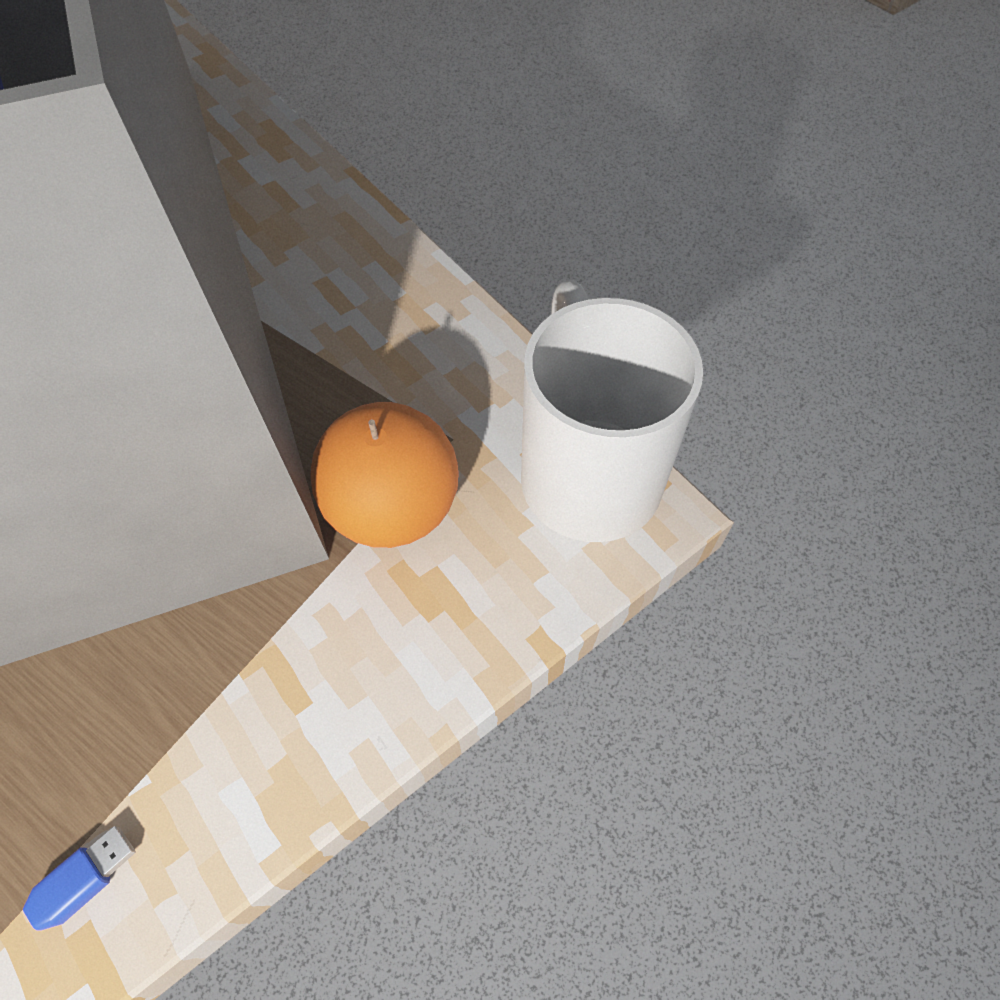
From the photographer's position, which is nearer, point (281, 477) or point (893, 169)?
point (281, 477)

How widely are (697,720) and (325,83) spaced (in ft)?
5.878

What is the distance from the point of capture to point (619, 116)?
1.901 meters

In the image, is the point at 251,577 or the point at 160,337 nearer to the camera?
the point at 160,337

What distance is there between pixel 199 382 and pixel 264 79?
6.955 feet

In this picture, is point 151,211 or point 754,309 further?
point 754,309

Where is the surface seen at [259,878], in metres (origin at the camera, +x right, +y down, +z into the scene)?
(-0.088, 0.138, 0.280)

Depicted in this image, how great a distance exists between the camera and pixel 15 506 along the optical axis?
24.3 centimetres

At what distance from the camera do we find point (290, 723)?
1.008ft

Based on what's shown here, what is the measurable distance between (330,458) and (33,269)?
0.457 feet

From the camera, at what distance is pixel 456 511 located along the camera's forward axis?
0.355 m

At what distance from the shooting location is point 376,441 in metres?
0.304

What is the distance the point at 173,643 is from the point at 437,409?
0.162m

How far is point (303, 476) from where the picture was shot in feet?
1.153

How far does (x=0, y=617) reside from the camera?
290 millimetres

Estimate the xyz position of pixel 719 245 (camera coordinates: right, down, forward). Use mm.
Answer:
(479, -556, 1675)

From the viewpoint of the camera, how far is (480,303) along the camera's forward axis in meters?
0.418
